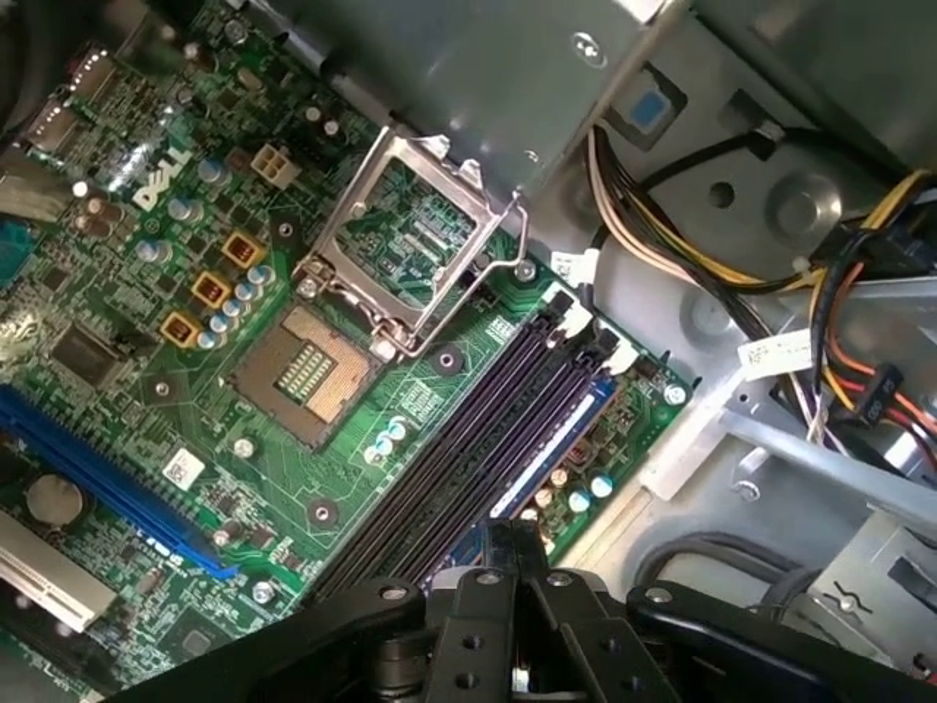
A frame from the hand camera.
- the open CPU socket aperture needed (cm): 4.1
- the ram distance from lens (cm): 19.4
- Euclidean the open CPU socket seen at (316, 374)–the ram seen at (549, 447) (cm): 8.9
